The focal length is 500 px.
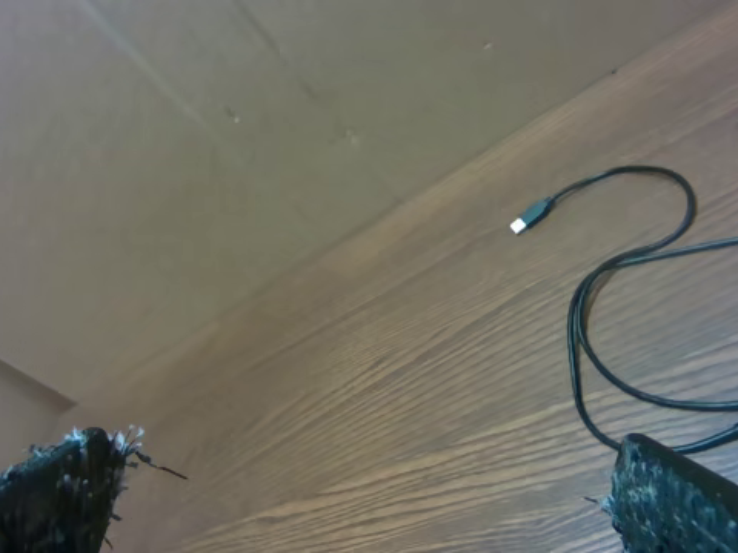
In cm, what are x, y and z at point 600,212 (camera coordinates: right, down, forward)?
(20.7, -5.7, 44.2)

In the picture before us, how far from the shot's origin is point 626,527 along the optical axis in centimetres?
9.2

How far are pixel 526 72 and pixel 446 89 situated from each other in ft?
0.303

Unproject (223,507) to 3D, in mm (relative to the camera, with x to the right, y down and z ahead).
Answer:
(-152, 243, 523)

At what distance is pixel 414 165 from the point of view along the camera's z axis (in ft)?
2.139

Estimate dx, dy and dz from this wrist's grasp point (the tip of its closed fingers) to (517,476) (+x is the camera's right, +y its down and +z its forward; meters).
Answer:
(0.102, 0.104, 0.248)

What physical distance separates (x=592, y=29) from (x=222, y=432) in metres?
0.632

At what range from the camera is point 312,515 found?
44.0 centimetres

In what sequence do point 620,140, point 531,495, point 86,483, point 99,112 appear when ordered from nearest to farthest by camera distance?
point 86,483
point 531,495
point 620,140
point 99,112

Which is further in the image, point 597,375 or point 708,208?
point 708,208

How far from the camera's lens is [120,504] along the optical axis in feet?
2.180

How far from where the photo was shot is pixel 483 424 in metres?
0.385

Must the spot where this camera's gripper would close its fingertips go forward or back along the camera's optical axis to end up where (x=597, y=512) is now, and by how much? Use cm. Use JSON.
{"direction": "forward", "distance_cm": 20.3}

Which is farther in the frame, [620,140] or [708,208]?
[620,140]

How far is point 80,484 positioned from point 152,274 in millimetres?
768

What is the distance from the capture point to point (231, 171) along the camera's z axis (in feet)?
2.187

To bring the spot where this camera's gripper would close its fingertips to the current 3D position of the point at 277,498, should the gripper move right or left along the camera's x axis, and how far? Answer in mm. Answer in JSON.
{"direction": "left", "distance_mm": 89}

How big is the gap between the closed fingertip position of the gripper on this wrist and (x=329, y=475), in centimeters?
39.0

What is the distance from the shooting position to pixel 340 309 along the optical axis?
61.6 cm

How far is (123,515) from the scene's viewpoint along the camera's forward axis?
642 millimetres

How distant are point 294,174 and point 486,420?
1.380 ft

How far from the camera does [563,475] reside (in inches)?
12.74

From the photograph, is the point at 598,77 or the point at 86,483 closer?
the point at 86,483

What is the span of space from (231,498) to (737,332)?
47.7 centimetres

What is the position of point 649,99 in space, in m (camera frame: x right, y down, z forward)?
(0.281, -0.178, 0.493)

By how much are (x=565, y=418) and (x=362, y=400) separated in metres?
0.205

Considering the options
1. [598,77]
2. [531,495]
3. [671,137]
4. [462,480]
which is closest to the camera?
[531,495]
